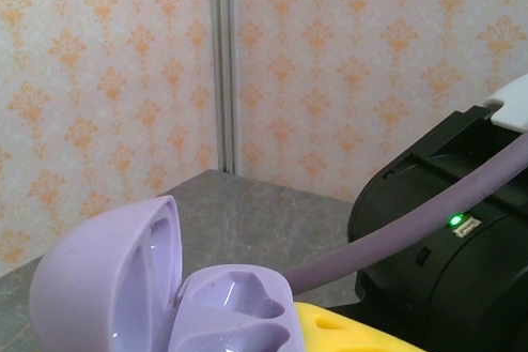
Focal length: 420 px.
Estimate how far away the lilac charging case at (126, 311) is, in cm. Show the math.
Actual span ≈ 4.1 cm
Endpoints: (30, 311), (294, 311)
Span in pixels = 294 − 30 = 264 px
Distance from the camera = focal length × actual span / span in pixels = 420 × 4.1 / 264 = 6.5 cm
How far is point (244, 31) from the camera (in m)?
0.84
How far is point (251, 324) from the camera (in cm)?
6.7
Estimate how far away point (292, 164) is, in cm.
87.0
